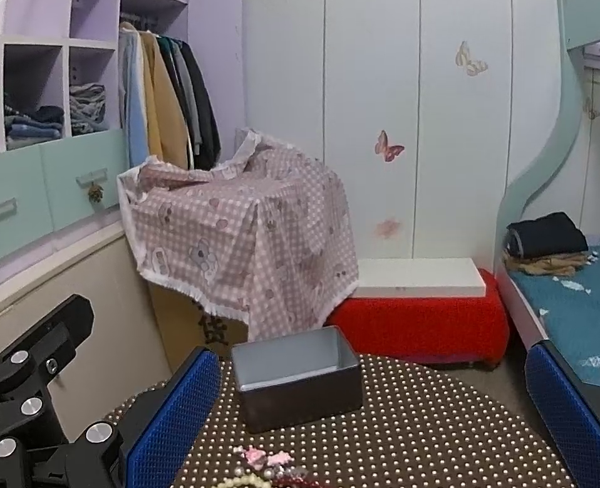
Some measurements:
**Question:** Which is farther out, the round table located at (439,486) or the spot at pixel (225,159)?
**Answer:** the spot at pixel (225,159)

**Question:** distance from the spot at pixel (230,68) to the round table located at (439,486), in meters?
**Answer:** 1.648 meters

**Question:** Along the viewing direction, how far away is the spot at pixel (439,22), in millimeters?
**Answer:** 1343 millimeters

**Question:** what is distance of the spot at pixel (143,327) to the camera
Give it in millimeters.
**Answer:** 1160 millimeters

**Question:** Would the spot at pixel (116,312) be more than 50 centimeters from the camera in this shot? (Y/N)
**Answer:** Y

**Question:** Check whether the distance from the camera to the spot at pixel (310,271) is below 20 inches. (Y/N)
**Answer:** N

